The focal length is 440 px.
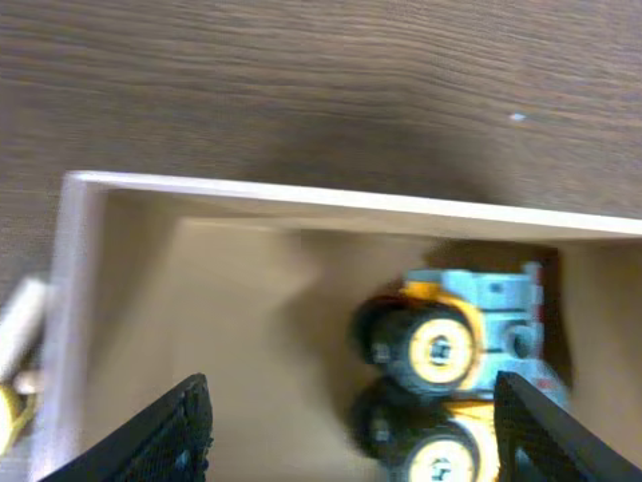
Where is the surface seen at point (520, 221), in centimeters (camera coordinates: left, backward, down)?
(-6.1, -12.9, -0.6)

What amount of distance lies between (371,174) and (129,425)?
17.4 centimetres

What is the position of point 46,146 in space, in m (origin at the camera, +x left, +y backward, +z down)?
(0.138, -0.223, -0.047)

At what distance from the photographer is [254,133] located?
0.224 m

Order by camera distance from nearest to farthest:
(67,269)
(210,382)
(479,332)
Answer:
1. (67,269)
2. (479,332)
3. (210,382)

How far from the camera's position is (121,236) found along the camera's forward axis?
15.1 centimetres

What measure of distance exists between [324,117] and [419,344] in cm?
12.9

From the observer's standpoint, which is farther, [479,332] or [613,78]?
[613,78]

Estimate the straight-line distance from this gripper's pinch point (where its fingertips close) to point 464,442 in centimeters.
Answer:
8.4

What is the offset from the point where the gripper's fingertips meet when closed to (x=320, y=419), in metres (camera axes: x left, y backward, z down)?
(0.004, -0.119, 0.053)

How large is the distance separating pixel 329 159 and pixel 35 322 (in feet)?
0.526

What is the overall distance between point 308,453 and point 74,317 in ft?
0.449

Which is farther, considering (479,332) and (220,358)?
(220,358)

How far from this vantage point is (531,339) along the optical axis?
171 mm

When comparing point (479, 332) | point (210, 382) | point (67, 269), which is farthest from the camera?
point (210, 382)

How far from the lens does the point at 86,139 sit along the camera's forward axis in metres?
0.223

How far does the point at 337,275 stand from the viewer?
218 mm

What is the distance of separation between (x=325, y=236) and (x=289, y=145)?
0.166 feet

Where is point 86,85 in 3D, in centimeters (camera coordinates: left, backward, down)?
(12.0, -22.5, -8.0)

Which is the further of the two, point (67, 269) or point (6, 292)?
point (6, 292)

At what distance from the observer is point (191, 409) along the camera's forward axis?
0.086 meters

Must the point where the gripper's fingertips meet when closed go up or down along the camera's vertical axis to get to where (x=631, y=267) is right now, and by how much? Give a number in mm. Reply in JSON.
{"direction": "up", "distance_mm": 25}

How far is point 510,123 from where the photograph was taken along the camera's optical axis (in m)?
0.226

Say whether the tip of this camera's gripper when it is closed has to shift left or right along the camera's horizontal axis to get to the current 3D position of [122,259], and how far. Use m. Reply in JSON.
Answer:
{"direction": "left", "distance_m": 0.073}

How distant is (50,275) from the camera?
0.219 metres

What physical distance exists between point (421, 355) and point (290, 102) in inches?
5.65

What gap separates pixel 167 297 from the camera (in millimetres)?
217
